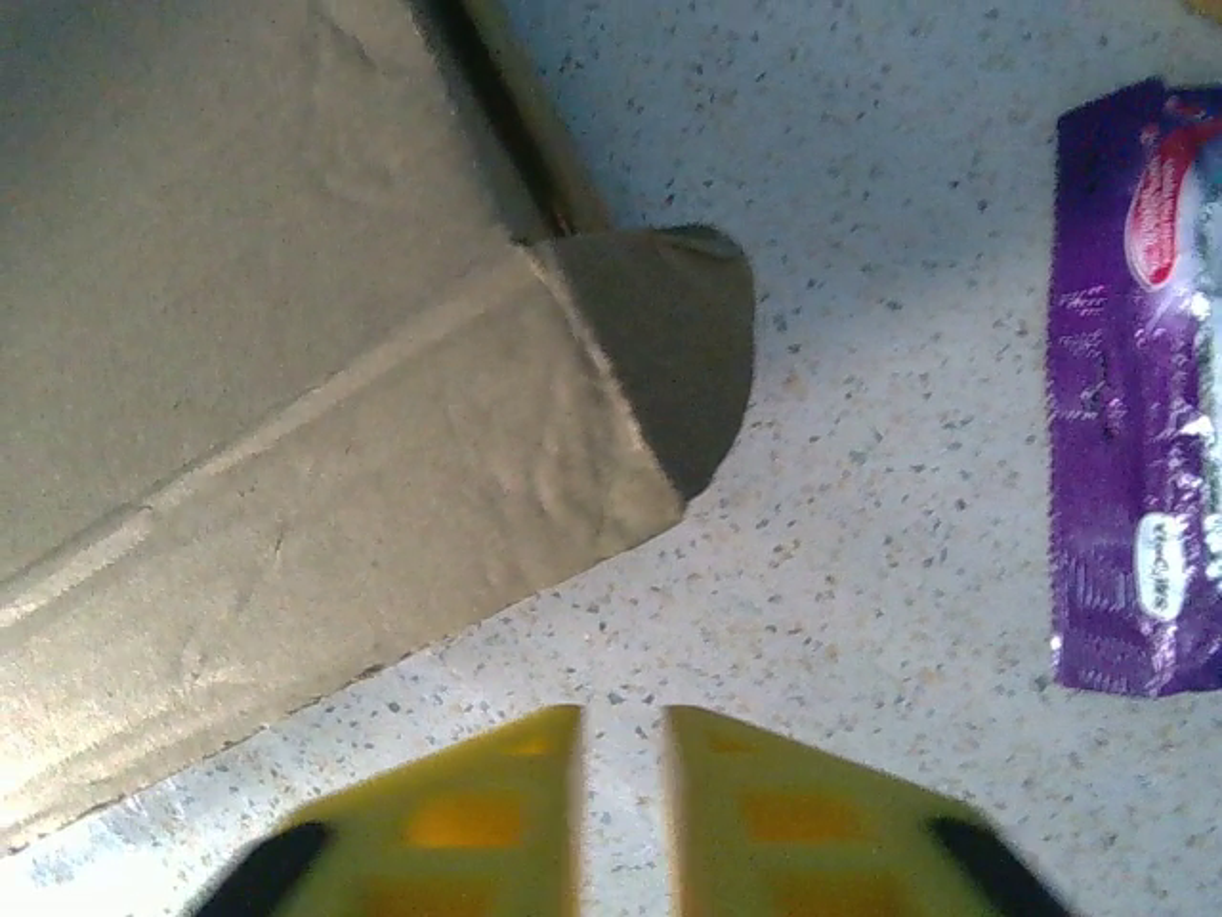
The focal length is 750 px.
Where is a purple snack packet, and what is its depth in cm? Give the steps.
Location: (1127, 516)
Opposite edges: (1134, 85), (1134, 694)
Apparent span = 694 - 85 = 609 px
Physical span ≈ 13.6 cm
Distance = focal length · physical span / apparent span = 750 · 13.6 / 609 = 16.7 cm
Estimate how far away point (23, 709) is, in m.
0.146
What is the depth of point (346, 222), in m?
0.131
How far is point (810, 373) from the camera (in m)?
0.194
